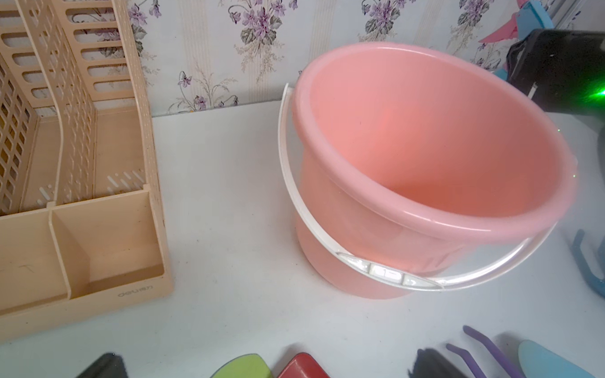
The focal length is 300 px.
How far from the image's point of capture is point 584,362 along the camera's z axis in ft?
1.139

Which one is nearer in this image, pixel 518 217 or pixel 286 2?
pixel 518 217

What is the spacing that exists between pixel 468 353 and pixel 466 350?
2.3 cm

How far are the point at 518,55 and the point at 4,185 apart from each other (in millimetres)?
574

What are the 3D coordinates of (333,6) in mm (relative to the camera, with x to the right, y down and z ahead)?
(48, -284, 514)

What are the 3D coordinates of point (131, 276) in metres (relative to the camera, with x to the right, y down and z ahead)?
(-0.183, 0.087, 0.301)

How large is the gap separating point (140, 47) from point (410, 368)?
0.509 meters

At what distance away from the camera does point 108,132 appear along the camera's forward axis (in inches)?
16.63

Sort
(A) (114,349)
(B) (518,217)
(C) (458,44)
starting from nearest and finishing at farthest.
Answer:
1. (B) (518,217)
2. (A) (114,349)
3. (C) (458,44)

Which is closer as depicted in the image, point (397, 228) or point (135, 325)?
point (397, 228)

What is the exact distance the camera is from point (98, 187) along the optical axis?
366mm

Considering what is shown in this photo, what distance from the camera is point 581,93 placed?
0.308 metres

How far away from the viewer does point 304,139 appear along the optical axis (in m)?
0.218

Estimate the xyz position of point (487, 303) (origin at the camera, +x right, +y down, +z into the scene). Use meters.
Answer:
(0.210, 0.124, 0.369)

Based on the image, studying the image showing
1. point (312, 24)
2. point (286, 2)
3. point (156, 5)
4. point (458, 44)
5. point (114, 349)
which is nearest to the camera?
point (114, 349)

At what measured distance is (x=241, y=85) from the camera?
0.531m

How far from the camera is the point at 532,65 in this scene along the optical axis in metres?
0.327

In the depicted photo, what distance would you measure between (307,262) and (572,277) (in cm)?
33.7

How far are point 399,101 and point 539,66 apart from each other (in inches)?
5.09

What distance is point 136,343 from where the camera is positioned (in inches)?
10.62

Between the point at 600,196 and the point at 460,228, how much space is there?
1.643ft

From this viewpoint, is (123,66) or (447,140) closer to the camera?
(447,140)

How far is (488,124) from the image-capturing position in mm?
309
